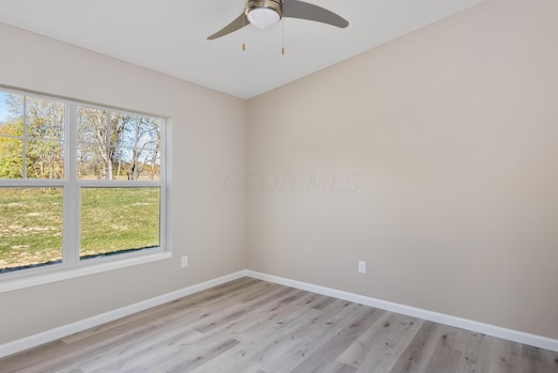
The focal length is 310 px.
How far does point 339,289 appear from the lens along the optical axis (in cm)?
351

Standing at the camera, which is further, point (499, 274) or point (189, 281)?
point (189, 281)

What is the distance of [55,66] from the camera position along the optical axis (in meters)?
2.60

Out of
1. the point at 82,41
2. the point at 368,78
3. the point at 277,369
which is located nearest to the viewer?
the point at 277,369

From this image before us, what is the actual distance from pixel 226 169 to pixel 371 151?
6.15 feet

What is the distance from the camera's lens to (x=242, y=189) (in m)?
4.32

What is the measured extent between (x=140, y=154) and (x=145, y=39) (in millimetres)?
1186

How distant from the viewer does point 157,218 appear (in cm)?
351

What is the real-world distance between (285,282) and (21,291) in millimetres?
2578

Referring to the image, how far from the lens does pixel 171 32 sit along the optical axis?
2.64 m

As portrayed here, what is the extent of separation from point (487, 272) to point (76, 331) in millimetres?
3571

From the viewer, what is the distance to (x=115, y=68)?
2.98 metres

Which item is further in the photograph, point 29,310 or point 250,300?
point 250,300

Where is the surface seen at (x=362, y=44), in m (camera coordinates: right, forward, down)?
(0.87, 3.13, -1.46)

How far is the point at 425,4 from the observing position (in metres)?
2.57

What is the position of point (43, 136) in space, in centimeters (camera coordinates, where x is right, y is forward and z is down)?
(-198, 268, -42)

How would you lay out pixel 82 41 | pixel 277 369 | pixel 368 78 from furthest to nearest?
pixel 368 78 → pixel 82 41 → pixel 277 369

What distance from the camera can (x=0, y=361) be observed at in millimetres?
2322

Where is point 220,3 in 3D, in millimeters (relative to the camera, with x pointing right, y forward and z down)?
(-434, 2331, -1377)

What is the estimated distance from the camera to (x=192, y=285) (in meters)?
3.70

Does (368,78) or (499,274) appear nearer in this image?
(499,274)

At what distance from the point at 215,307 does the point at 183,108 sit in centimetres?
221

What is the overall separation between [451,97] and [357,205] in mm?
1382
